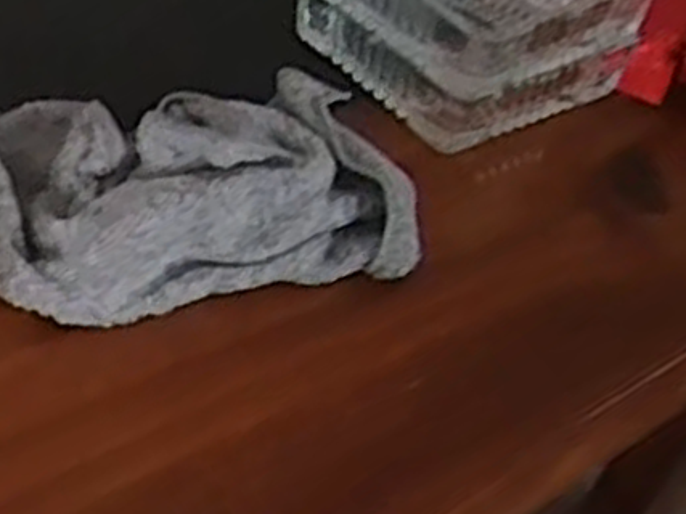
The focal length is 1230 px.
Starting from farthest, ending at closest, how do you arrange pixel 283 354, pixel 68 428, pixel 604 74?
pixel 604 74, pixel 283 354, pixel 68 428

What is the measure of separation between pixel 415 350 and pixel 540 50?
157 mm

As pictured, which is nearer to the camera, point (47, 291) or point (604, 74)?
point (47, 291)

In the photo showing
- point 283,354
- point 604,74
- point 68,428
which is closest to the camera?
point 68,428

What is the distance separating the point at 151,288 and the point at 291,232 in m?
0.060

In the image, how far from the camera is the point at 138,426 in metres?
0.431

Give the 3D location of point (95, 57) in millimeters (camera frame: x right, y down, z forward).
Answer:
(-130, -106, 639)

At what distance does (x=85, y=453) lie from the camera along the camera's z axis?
1.372ft

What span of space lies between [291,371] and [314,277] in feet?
0.153

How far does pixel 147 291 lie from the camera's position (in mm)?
463

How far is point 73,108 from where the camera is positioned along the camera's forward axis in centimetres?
50.9

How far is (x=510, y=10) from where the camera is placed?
24.73 inches

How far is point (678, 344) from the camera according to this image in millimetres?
533

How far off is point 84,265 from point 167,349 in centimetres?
4.6

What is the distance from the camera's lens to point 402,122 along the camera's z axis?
58.1 centimetres

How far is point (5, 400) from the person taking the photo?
0.430 m

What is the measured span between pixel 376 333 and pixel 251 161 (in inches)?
3.25

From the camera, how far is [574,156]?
0.591m

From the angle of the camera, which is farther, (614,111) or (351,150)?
(614,111)

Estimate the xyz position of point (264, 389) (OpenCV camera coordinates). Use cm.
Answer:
(-2.9, 4.9, 45.6)

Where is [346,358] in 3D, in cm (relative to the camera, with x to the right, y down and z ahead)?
(0.1, 3.9, 47.2)

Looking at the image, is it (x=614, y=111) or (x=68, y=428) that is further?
(x=614, y=111)

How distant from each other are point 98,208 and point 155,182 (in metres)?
0.024
